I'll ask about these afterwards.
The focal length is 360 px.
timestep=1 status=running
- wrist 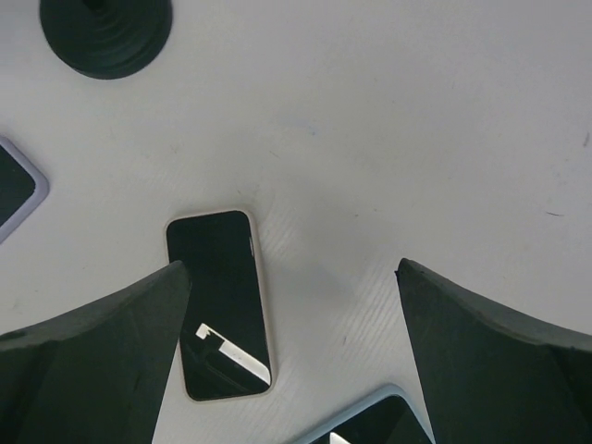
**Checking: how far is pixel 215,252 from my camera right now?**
Close to 28.9 centimetres.

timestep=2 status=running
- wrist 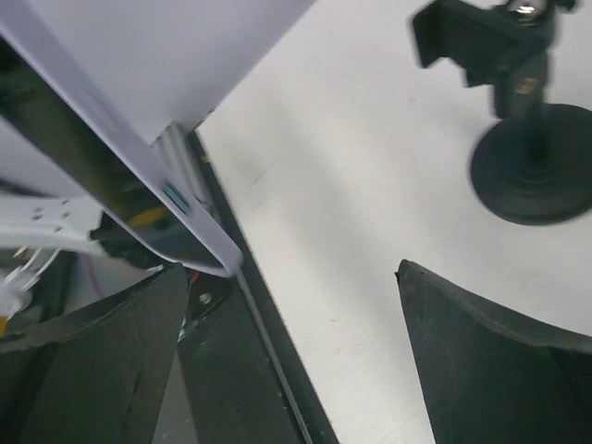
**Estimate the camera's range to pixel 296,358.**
Looks like 39.1 centimetres.

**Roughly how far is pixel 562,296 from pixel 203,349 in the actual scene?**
Straight line: 38.9 centimetres.

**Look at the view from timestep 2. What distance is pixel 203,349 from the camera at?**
Maybe 46.3 centimetres.

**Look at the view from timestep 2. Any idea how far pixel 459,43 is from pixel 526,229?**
Close to 18.6 centimetres.

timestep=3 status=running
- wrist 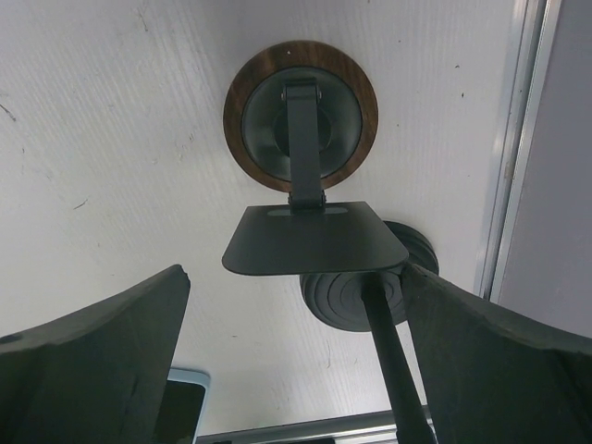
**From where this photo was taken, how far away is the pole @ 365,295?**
The depth is 28.8 centimetres.

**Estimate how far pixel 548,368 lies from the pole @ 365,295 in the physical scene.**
It's about 22.9 centimetres.

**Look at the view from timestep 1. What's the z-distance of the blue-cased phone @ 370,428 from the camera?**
That's 27.7 centimetres.

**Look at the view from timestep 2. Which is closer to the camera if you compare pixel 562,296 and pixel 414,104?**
Pixel 562,296 is nearer.

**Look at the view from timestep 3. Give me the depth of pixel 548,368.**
Depth: 6.2 centimetres.

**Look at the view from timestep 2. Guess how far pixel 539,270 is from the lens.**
It's 29.2 centimetres away.

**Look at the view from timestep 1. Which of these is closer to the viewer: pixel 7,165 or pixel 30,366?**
Pixel 30,366 is nearer the lens.

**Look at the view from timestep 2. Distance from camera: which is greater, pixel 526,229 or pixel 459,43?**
The farther one is pixel 526,229.

